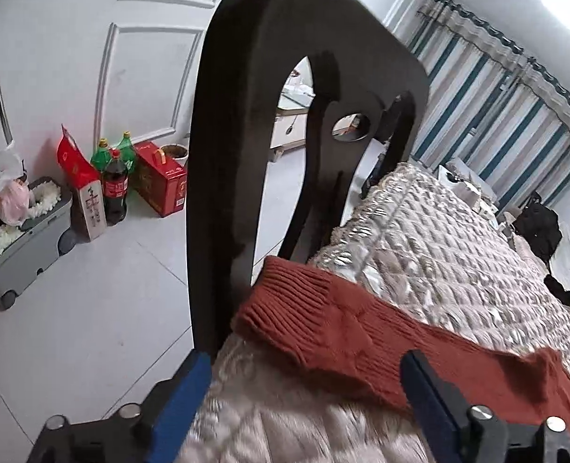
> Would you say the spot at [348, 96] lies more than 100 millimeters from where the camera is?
Yes
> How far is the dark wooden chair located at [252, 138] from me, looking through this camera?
129 millimeters
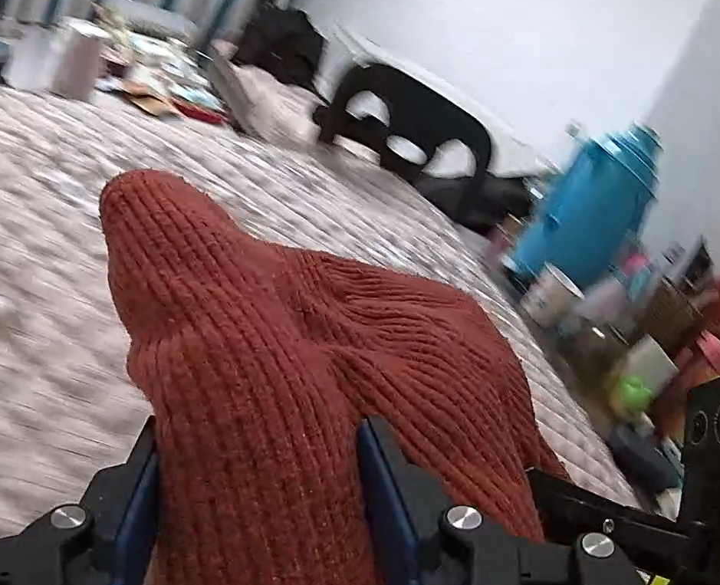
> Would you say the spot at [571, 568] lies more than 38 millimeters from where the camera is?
Yes
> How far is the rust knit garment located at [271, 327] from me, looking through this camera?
111 millimeters
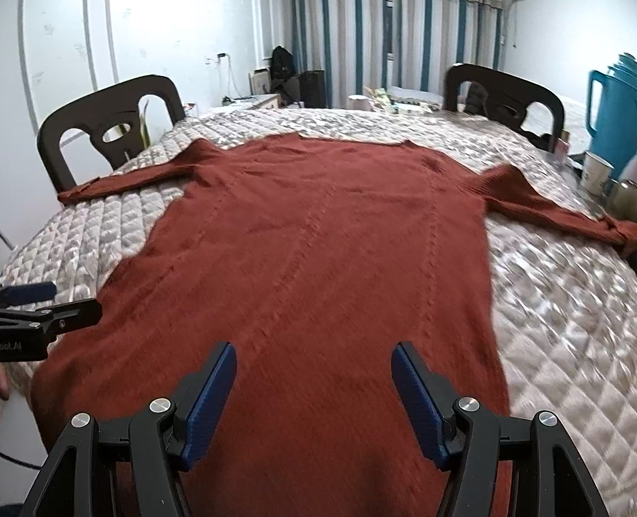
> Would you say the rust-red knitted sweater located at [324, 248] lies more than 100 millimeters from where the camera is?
Yes
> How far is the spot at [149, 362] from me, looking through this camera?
148 millimeters
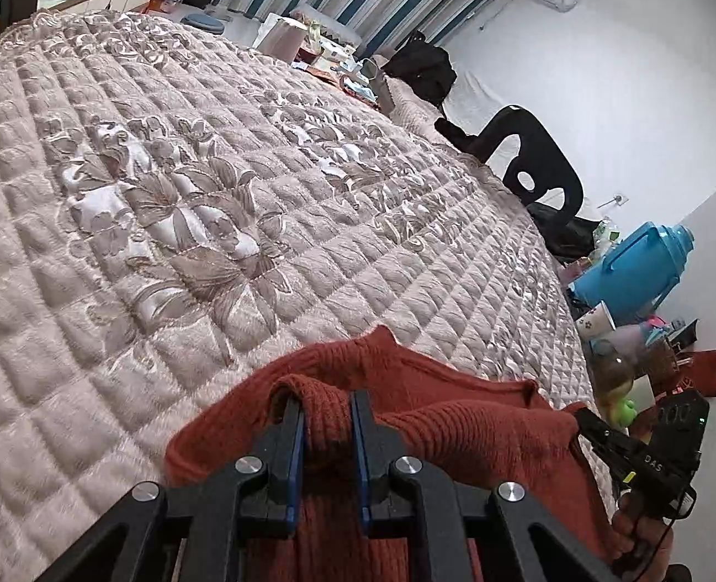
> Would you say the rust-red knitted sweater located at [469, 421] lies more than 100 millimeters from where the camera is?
Yes
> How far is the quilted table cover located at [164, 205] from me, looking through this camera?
153 millimeters
